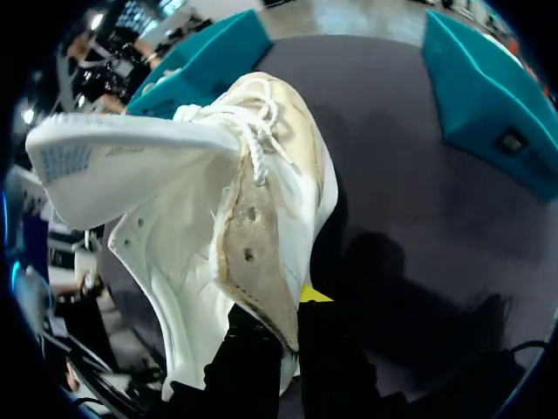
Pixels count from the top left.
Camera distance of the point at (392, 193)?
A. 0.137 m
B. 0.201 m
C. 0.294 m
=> B
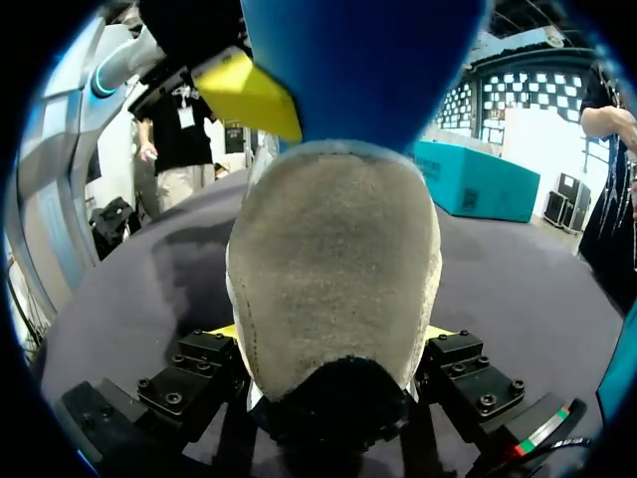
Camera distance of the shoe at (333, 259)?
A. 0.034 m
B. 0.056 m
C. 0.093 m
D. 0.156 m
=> B
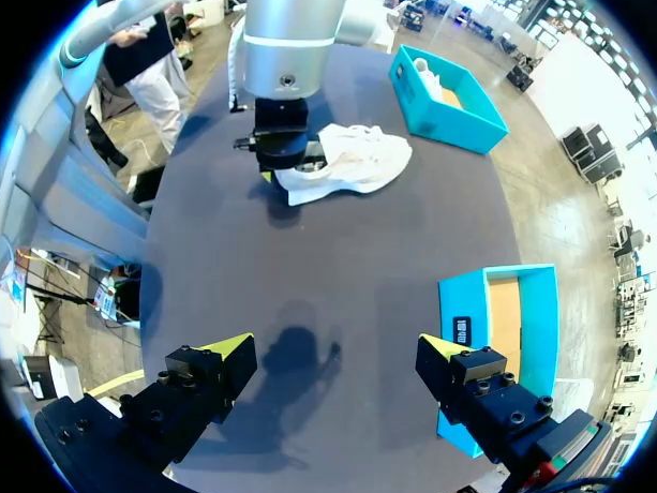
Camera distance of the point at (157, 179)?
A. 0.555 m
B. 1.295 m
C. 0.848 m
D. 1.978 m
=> C
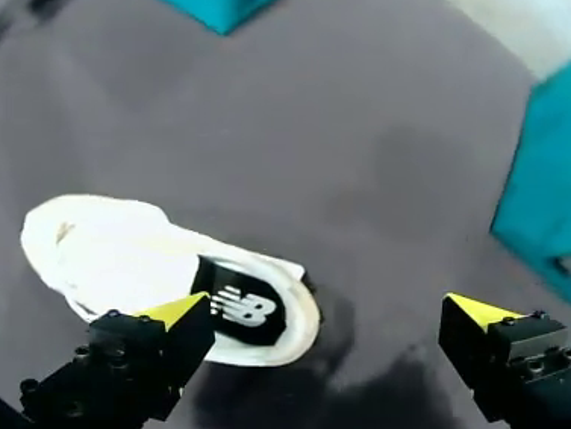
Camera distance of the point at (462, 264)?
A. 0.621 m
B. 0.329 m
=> B
